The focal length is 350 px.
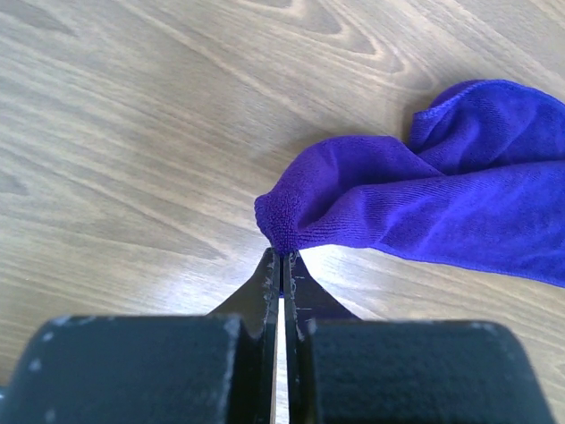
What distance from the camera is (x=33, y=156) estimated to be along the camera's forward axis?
201 millimetres

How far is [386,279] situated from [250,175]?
132 millimetres

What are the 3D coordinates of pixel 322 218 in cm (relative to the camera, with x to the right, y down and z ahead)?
(1.9, 0.3, 16.8)

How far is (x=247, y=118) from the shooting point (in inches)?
8.80

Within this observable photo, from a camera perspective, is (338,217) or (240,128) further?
(240,128)

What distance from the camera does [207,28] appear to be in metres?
0.209

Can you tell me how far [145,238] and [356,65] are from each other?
0.587ft

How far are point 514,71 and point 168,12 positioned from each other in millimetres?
248

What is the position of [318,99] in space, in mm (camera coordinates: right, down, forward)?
(24, -74, 231)

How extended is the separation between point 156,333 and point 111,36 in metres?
0.217

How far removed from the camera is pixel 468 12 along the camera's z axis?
24.3cm

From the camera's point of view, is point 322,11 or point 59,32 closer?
point 59,32

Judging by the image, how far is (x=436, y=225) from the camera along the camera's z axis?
234 mm

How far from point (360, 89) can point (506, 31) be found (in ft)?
0.401

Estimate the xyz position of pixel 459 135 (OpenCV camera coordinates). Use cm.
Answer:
(12.3, -5.3, 23.9)

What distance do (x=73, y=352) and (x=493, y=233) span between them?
0.286 m

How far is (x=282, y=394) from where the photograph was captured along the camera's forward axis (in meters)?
0.083

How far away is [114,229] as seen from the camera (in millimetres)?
218

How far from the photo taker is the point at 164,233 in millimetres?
225

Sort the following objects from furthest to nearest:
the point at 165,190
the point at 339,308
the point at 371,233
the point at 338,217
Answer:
the point at 165,190, the point at 371,233, the point at 338,217, the point at 339,308

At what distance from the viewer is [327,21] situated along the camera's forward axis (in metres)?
0.223

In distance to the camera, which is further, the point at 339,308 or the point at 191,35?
the point at 191,35

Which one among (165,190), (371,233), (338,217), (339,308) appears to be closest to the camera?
(339,308)
